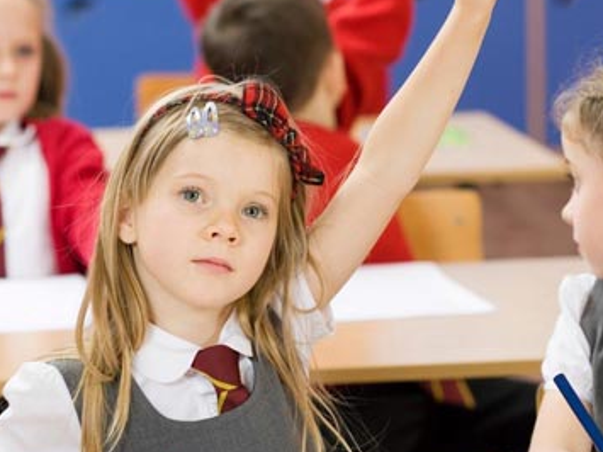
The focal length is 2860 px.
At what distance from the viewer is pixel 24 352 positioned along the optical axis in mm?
3941

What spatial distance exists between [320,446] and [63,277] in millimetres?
1604

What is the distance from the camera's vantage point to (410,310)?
4.30 meters

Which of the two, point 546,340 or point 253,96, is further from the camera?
point 546,340

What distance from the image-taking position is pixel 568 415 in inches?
128

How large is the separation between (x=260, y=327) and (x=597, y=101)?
1.56ft

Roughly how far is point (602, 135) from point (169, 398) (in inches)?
23.6

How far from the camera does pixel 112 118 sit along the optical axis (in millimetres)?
10824

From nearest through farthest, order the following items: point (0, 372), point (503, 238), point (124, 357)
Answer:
point (124, 357)
point (0, 372)
point (503, 238)

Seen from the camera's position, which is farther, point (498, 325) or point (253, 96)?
point (498, 325)

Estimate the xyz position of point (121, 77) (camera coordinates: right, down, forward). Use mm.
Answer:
(-688, -568, 10934)

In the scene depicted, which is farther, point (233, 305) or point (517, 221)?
point (517, 221)

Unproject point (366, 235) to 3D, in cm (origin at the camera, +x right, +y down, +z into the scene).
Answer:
(8, 1, 342)

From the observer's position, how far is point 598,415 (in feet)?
10.8

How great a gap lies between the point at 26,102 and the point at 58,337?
1.33 metres

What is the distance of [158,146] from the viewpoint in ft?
10.4

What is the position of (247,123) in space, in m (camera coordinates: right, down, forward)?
(-0.06, -0.12, 3.22)

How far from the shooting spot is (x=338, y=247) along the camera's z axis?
3.40 m

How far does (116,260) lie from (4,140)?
6.62 feet

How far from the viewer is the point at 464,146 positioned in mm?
6730

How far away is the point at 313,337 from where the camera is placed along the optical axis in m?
3.41

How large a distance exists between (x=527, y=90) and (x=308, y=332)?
7.95 m

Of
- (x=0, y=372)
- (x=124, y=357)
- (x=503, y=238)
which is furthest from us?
(x=503, y=238)
